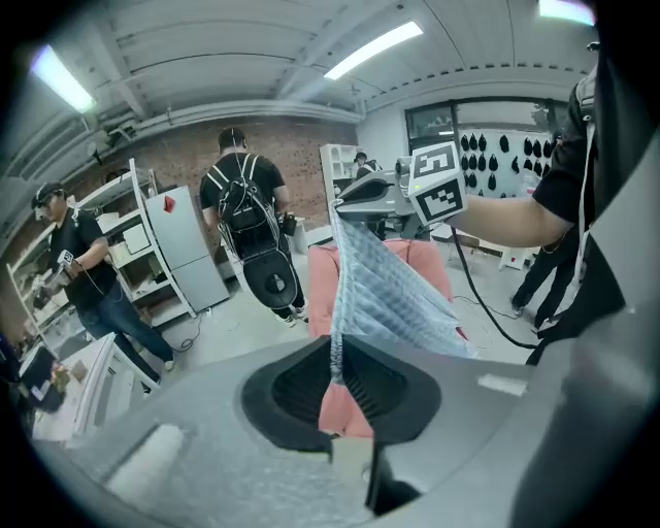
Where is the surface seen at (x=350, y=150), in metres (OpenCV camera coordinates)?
(0.336, -2.126, 2.655)

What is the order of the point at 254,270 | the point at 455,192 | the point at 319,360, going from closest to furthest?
1. the point at 319,360
2. the point at 455,192
3. the point at 254,270

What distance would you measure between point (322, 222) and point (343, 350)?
309.3cm

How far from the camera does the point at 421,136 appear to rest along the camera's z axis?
2.221 metres

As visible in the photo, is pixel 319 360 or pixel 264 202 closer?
pixel 319 360

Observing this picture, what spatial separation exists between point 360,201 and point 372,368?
214 millimetres

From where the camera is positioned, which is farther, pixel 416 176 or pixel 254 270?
pixel 254 270

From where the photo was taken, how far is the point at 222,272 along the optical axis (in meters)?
2.128

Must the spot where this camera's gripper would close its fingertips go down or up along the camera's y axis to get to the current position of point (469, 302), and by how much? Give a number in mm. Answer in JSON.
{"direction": "down", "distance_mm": 379}

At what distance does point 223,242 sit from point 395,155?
326.2cm

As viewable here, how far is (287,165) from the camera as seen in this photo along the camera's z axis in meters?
2.329

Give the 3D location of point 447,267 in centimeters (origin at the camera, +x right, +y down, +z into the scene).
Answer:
(153.3, 11.0, 182.2)

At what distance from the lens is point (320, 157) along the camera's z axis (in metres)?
2.628

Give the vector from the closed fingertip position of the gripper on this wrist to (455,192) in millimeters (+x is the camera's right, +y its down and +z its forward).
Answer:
(127, -128, 28)

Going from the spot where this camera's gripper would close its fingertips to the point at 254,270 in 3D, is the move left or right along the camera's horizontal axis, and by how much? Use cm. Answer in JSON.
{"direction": "left", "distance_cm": 52.5}

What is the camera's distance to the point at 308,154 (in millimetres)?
2487

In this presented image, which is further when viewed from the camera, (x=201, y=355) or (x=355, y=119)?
(x=355, y=119)

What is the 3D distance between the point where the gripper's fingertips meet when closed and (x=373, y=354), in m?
0.035

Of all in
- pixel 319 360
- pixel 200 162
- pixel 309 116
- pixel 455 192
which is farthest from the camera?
pixel 309 116

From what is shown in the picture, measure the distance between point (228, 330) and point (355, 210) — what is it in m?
1.756

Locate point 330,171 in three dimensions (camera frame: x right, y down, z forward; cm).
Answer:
(-4.1, -158.5, 259.5)

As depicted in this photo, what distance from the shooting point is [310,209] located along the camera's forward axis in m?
2.851

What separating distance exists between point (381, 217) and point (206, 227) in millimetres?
2505

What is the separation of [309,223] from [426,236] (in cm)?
281.7

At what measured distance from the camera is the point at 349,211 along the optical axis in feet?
0.759

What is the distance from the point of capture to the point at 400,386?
0.187 feet

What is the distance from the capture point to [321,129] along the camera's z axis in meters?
2.446
